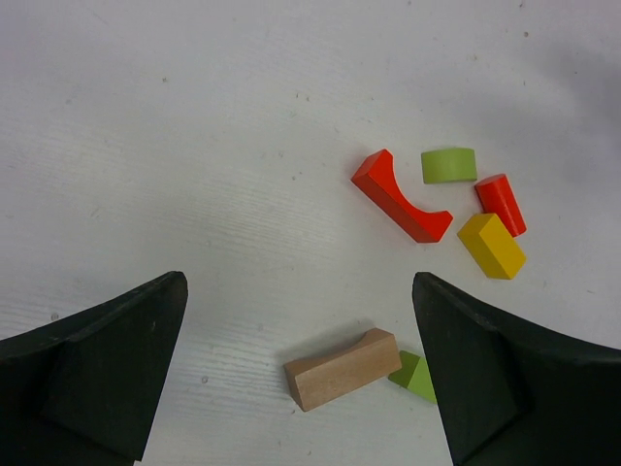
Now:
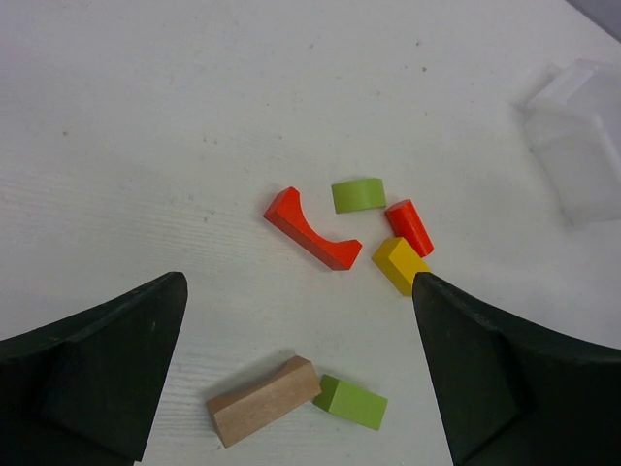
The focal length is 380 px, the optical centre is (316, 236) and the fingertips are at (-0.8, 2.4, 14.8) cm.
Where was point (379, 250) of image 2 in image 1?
[466, 226]
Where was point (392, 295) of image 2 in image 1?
[476, 275]
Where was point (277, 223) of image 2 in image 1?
[364, 188]
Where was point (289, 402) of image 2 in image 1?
[368, 374]
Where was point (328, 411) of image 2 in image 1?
[406, 388]
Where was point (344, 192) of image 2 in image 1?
[433, 162]
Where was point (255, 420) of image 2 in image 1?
[334, 388]
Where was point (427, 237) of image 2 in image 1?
[520, 216]
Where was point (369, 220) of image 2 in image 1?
[458, 193]
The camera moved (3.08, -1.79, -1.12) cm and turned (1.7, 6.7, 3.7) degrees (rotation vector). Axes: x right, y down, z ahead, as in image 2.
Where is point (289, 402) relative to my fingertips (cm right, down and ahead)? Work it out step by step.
Same point in image 1: (368, 374)
Lens distortion: small
Corrected for the turn = (368, 374) rotated by (-1.7, -6.7, -3.7) degrees = (333, 383)
Shift in x = 333 − 289 = 44 px
Pixels from centre = 333 − 316 = 17 px
Depth = (focal length × move right − pixels from centre × move ahead) / shift = (380 × 3.08 − 17 × (-1.12)) / 44 = (1170.4 − (-19.04)) / 44 = 1189.44 / 44 = 27.0 cm
Right of the camera = (x − centre x) × depth / focal length = (289 − 316) × 27.0 / 380 = -1.9 cm
Down from the camera = (y − centre y) × depth / focal length = (402 − 236) × 27.0 / 380 = 11.8 cm
From the fingertips = (right, down, depth) − fingertips = (-1.9, 11.8, 27.0) − (-0.8, 2.4, 14.8) = (-1.1, 9.4, 12.2) cm
Is that point where the fingertips would close? no
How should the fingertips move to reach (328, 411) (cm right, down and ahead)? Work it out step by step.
Same point in image 1: (406, 388)
Lens distortion: small
Corrected for the turn = (406, 388) rotated by (-1.7, -6.7, -3.7) degrees = (371, 393)
Shift in x = 371 − 328 = 43 px
Pixels from centre = 371 − 316 = 55 px
Depth = (focal length × move right − pixels from centre × move ahead) / shift = (380 × 3.08 − 55 × (-1.12)) / 43 = (1170.4 − (-61.6)) / 43 = 1232 / 43 = 28.7 cm
Right of the camera = (x − centre x) × depth / focal length = (328 − 316) × 28.7 / 380 = 0.9 cm
Down from the camera = (y − centre y) × depth / focal length = (411 − 236) × 28.7 / 380 = 13.2 cm
From the fingertips = (right, down, depth) − fingertips = (0.9, 13.2, 28.7) − (-0.8, 2.4, 14.8) = (1.7, 10.8, 13.9) cm
Is that point where the fingertips would close? no
